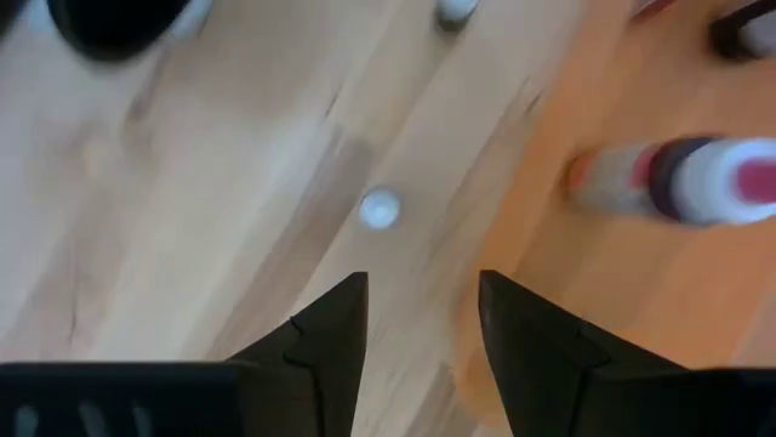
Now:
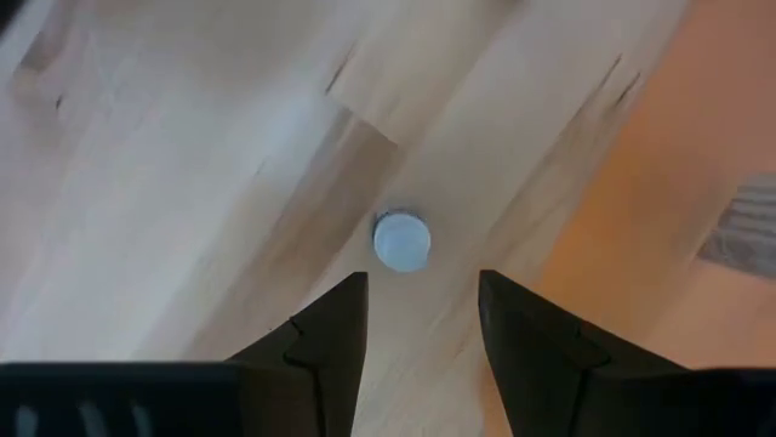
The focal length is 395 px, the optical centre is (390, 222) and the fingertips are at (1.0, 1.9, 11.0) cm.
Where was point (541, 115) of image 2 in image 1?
[475, 122]
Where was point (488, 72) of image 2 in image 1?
[435, 93]
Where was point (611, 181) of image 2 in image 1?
[532, 164]
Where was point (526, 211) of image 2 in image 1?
[467, 195]
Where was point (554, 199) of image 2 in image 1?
[490, 181]
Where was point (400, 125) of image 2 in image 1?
[377, 135]
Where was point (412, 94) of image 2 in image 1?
[384, 112]
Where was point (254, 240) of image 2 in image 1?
[279, 227]
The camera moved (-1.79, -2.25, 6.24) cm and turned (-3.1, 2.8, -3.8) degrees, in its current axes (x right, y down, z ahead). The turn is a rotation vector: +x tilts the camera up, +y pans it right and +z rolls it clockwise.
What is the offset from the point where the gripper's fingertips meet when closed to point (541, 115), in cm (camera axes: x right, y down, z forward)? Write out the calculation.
In image 1: (475, 122)
Lens distortion: small
Without the rotation = (475, 122) rotated by (3.1, -2.8, 3.8) degrees = (463, 105)
Disparity in x = 463 - 541 = -78 px
Pixels from centre = 463 - 390 = 73 px
Depth = (focal length · move right - pixels from centre · move ahead) / disparity = (395 · (-1.79) - 73 · 6.24) / (-78) = (-707.05 - 455.52) / (-78) = -1162.57 / (-78) = 14.9 cm
Right of the camera = (x - centre x) · depth / focal length = (541 - 390) · 14.9 / 395 = 5.7 cm
Down from the camera = (y - centre y) · depth / focal length = (115 - 222) · 14.9 / 395 = -4.0 cm
Offset = (right, down, depth) - fingertips = (5.7, -4.0, 14.9) - (1.0, 1.9, 11.0) = (4.7, -5.9, 3.9) cm
Between the fingers? no
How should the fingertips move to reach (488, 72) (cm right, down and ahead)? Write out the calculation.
In image 1: (435, 93)
Lens distortion: small
Without the rotation = (435, 93) rotated by (3.1, -2.8, 3.8) degrees = (425, 72)
Disparity in x = 425 - 488 = -63 px
Pixels from centre = 425 - 390 = 35 px
Depth = (focal length · move right - pixels from centre · move ahead) / disparity = (395 · (-1.79) - 35 · 6.24) / (-63) = (-707.05 - 218.4) / (-63) = -925.45 / (-63) = 14.7 cm
Right of the camera = (x - centre x) · depth / focal length = (488 - 390) · 14.7 / 395 = 3.6 cm
Down from the camera = (y - centre y) · depth / focal length = (72 - 222) · 14.7 / 395 = -5.6 cm
Offset = (right, down, depth) - fingertips = (3.6, -5.6, 14.7) - (1.0, 1.9, 11.0) = (2.6, -7.5, 3.7) cm
Between the fingers? no
